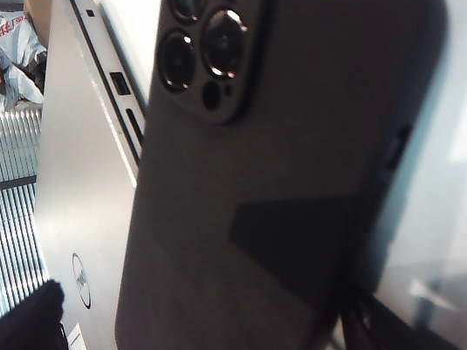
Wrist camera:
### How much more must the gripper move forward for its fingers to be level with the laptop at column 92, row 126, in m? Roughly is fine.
0.11m

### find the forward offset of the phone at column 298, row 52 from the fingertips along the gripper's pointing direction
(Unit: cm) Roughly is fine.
2cm

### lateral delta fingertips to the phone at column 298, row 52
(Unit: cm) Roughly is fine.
2cm right

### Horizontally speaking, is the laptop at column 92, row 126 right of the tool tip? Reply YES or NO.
NO

